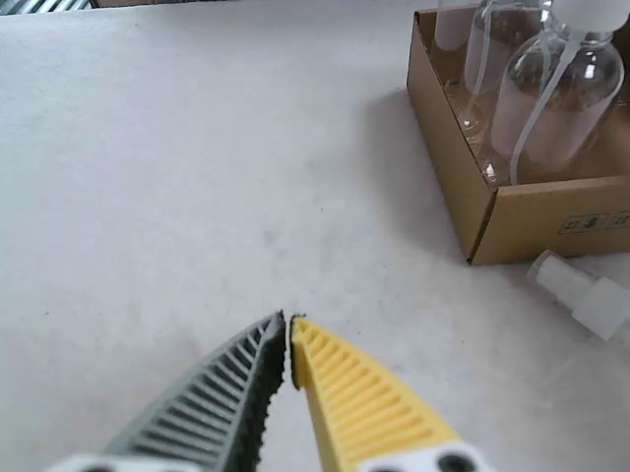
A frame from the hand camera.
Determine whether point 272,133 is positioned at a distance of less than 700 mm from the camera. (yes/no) yes
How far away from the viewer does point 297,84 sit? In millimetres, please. About 396 mm.
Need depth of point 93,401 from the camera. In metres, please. About 0.237 m.
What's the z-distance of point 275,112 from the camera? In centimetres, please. About 37.4 cm.
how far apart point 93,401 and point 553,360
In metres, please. Looks like 0.243 m.
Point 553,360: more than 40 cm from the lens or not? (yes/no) no
